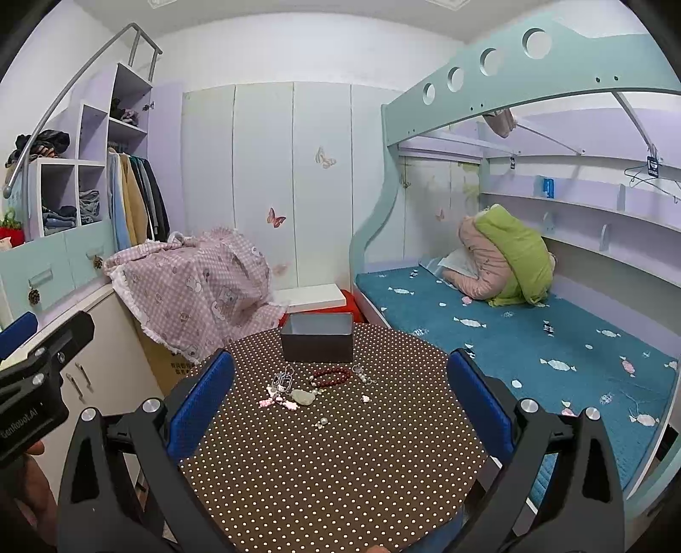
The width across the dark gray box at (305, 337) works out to 142 mm.
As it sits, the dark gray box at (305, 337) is 68 mm tall.
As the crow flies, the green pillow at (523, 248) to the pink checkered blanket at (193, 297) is 1647 mm.
